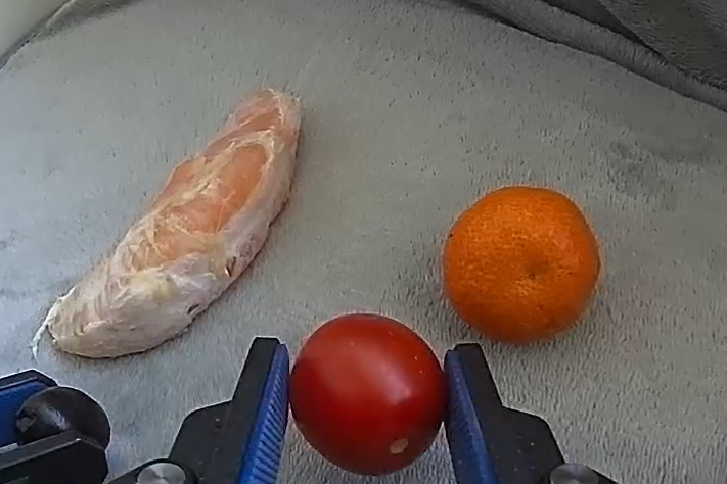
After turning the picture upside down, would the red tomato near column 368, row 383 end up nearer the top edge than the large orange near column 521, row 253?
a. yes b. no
a.
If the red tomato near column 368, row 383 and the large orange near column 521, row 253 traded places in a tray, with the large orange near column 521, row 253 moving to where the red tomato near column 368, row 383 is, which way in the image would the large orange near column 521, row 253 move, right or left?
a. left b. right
a.
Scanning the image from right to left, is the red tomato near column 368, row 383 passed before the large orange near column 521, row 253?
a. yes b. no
b.
